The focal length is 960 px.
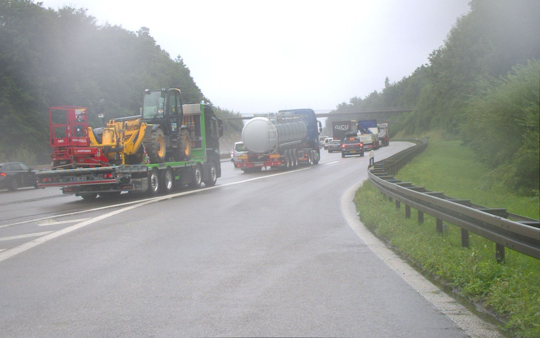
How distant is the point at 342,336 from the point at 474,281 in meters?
2.72

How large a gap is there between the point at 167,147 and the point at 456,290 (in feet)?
74.1

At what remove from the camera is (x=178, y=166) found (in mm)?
32375

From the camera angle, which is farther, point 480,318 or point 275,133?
point 275,133

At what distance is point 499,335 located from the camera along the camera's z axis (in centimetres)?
794

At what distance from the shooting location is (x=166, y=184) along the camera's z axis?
31.4 m

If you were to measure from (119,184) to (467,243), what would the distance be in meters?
16.0

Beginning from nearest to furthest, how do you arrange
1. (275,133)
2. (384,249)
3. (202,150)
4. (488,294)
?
(488,294), (384,249), (202,150), (275,133)

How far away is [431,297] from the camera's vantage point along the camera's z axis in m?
9.97

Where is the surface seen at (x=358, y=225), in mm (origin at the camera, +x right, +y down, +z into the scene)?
(1783, 1177, 19000)

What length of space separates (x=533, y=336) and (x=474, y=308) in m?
2.18

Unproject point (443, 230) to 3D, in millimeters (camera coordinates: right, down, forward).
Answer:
(2794, 1024, 15331)

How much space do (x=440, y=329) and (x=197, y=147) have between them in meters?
27.2

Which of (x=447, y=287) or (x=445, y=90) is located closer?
(x=447, y=287)

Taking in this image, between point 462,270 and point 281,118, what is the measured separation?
136 feet

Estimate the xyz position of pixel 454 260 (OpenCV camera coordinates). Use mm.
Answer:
(2159, 1088, 11181)

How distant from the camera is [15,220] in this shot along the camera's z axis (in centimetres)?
2187

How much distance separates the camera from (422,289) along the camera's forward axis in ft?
34.7

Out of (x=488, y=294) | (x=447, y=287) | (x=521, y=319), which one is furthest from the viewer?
(x=447, y=287)

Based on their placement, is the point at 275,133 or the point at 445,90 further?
the point at 445,90

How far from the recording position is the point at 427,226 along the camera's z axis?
16.8m

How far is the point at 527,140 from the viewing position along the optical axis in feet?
99.7

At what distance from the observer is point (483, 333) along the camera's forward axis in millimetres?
8024
